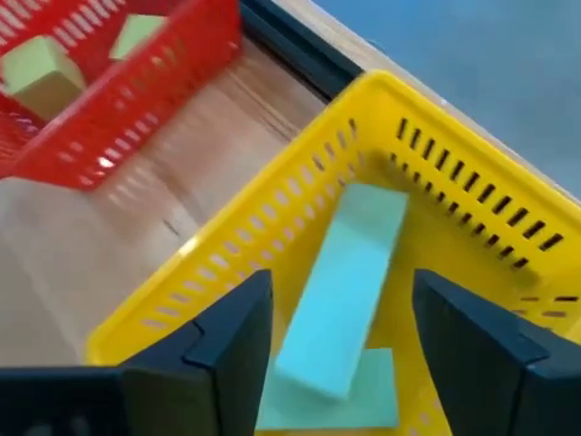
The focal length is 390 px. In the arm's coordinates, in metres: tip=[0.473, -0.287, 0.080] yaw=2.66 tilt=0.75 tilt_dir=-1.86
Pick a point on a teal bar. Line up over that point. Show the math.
Teal bar: pixel (341, 291)
Going straight down, the gripper lands at: (359, 312)
Error right in the picture ≈ -0.007 m
Error up in the picture ≈ 0.009 m
Picture right, in the arm's axes = (cos(yaw), sin(yaw)) = (cos(2.66), sin(2.66)) = (-0.886, 0.463)
Picture up, in the arm's axes = (-sin(yaw), cos(yaw)) = (-0.463, -0.886)
Move = error right × picture right + error up × picture up = -0.007 × (-0.886, 0.463) + 0.009 × (-0.463, -0.886) = (0.002, -0.011) m
Goal = tip + move = (0.473, -0.287) + (0.002, -0.011) = (0.475, -0.298) m
Distance to move = √(0.002² + (-0.011)²) = 0.011 m
Lined up to begin with (within 0.02 m)? 0.011 < 0.02, so yes
